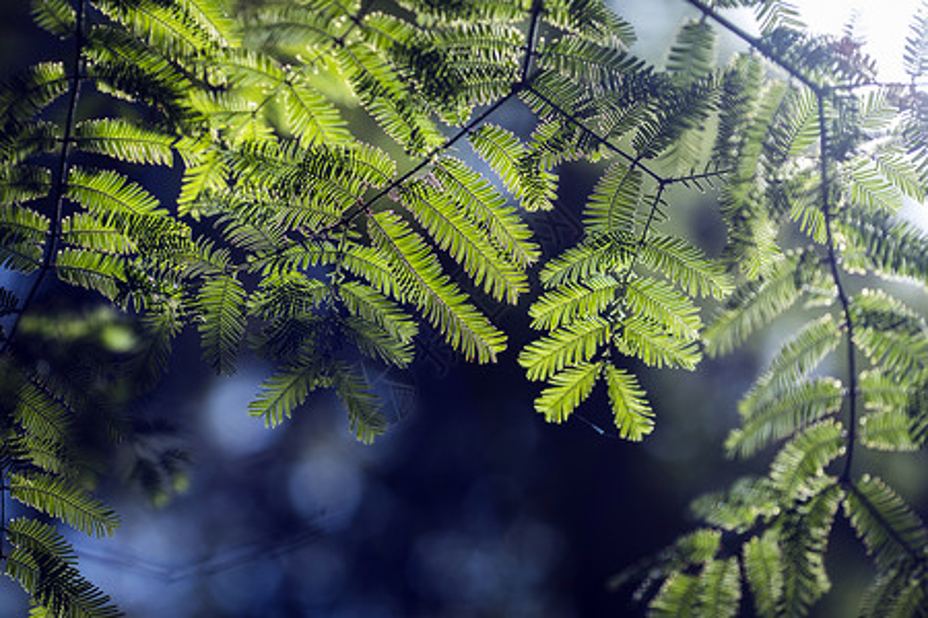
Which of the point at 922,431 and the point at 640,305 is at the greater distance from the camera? the point at 640,305
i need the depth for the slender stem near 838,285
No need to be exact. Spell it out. thirty-four centimetres
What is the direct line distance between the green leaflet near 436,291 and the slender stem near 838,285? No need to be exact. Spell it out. eighteen centimetres
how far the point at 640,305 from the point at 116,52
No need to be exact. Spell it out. twenty-seven centimetres
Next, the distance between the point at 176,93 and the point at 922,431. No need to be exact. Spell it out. thirty-five centimetres
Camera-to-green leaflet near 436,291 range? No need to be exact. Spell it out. thirty-seven centimetres
